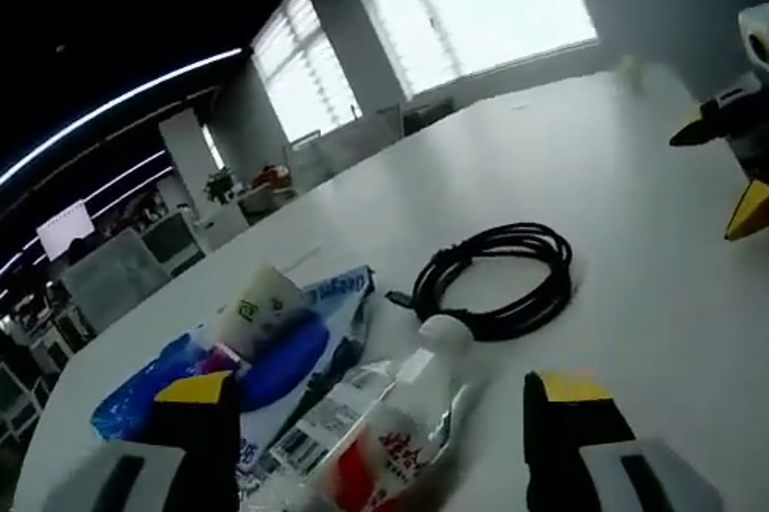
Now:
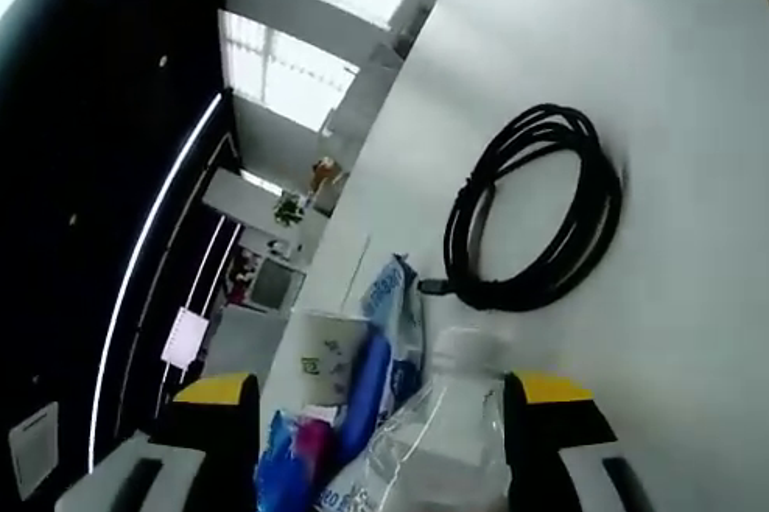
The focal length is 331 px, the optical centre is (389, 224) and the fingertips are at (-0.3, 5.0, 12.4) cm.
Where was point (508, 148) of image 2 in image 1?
[497, 240]
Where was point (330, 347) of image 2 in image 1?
[274, 306]
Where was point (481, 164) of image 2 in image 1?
[471, 241]
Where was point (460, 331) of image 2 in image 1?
[451, 320]
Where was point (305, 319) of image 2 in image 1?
[269, 270]
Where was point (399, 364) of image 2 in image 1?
[346, 342]
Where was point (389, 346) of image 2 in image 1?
[328, 330]
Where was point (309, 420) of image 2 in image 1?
[223, 354]
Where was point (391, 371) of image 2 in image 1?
[337, 344]
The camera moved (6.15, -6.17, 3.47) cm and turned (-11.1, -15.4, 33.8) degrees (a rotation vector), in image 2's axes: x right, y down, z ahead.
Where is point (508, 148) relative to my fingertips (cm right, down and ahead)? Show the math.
Same point in image 1: (497, 240)
Lens distortion: small
With the camera's turn undone = (497, 240) rotated by (11.1, 15.4, -33.8) degrees = (576, 74)
Disparity in y = 74 - 148 = -74 px
Pixels from centre = 74 - 224 = -150 px
Depth = (focal length * move down - pixels from centre * move ahead) / disparity = (331 * (-6.17) - (-150) * 3.47) / (-74) = (-2042.27 - (-520.5)) / (-74) = -1521.77 / (-74) = 20.6 cm
Right of the camera ~ 7.9 cm
Down from the camera ~ -5.0 cm
From the fingertips = (right, down, depth) - fingertips = (7.9, -5.0, 20.6) - (-0.3, 5.0, 12.4) = (8.2, -10.0, 8.2) cm
Between the fingers? no
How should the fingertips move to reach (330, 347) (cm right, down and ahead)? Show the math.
Same point in image 1: (274, 306)
Lens distortion: small
With the camera's turn undone = (274, 306) rotated by (11.1, 15.4, -33.8) degrees = (407, 263)
Disparity in y = 263 - 347 = -84 px
Pixels from centre = 263 - 224 = 39 px
Depth = (focal length * move down - pixels from centre * move ahead) / disparity = (331 * (-6.17) - 39 * 3.47) / (-84) = (-2042.27 - 135.33) / (-84) = -2177.6 / (-84) = 25.9 cm
Right of the camera ~ -4.9 cm
Down from the camera ~ 10.3 cm
From the fingertips = (right, down, depth) - fingertips = (-4.9, 10.3, 25.9) - (-0.3, 5.0, 12.4) = (-4.6, 5.3, 13.5) cm
Between the fingers? no
